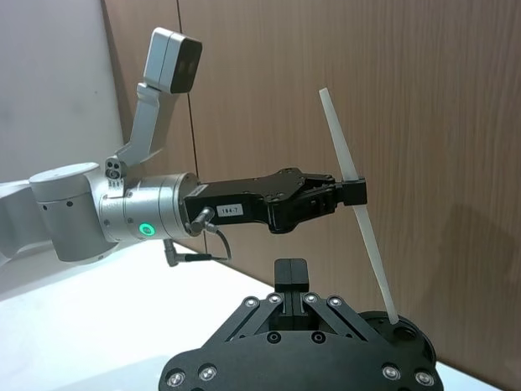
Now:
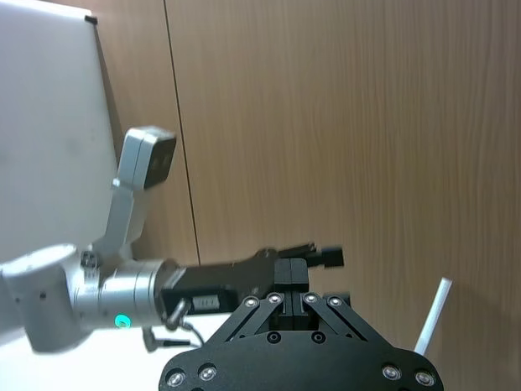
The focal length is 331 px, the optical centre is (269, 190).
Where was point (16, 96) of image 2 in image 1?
[18, 53]
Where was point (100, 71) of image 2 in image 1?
[104, 31]
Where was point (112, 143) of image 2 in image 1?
[116, 107]
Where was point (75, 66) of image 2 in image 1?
[78, 24]
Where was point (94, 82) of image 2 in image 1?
[98, 42]
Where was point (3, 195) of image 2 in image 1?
[7, 154]
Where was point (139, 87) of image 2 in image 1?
[144, 47]
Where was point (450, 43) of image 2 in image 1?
out of view
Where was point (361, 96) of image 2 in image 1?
[375, 47]
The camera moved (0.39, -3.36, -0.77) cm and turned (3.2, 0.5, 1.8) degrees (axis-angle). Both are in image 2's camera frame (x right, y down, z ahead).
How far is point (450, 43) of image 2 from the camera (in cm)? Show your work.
Same point in image 1: out of view, so can't triangulate
Depth by eye ≈ 31.4 cm
